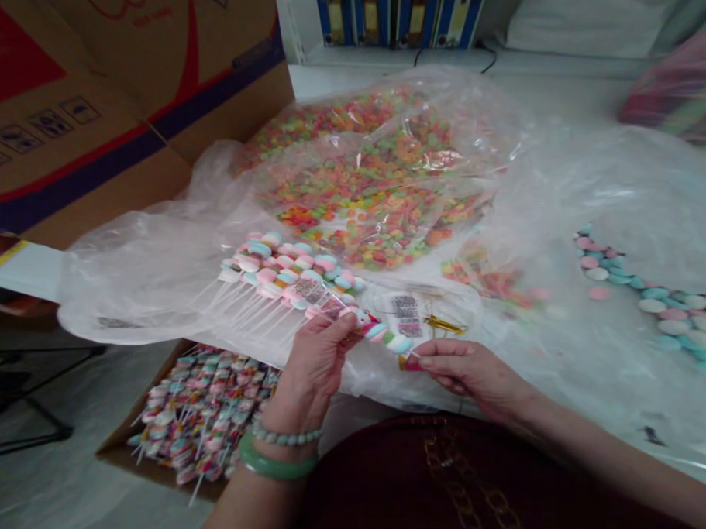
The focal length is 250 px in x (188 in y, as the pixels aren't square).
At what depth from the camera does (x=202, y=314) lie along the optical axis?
0.381m

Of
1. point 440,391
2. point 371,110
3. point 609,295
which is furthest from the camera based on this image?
point 371,110

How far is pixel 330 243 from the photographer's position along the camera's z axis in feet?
1.430

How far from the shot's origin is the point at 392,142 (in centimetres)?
46.5

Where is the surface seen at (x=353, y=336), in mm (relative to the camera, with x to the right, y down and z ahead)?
(1, 124, 323)

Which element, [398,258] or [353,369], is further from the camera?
[398,258]

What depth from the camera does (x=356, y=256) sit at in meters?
0.412

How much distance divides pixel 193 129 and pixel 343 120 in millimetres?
277

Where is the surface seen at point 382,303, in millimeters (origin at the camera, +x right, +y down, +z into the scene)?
(45, 80, 382)

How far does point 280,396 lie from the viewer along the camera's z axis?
241 millimetres

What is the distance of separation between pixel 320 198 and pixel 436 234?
240 millimetres

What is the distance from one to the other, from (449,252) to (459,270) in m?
0.069

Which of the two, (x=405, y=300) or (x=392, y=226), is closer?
(x=405, y=300)

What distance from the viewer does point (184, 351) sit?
0.599 metres

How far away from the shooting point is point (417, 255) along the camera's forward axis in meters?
0.420

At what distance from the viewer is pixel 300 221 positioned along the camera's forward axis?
46.6 cm

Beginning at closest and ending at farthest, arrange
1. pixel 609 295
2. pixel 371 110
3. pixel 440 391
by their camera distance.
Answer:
pixel 440 391 → pixel 609 295 → pixel 371 110

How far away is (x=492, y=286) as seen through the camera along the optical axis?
1.170 feet

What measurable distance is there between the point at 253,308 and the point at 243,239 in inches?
6.73

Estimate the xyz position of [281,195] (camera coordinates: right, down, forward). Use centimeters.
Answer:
(-13.5, -17.6, 47.4)

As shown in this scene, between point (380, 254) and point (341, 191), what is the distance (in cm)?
20.0

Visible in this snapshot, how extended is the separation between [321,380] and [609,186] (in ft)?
1.307

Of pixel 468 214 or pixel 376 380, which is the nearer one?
pixel 376 380
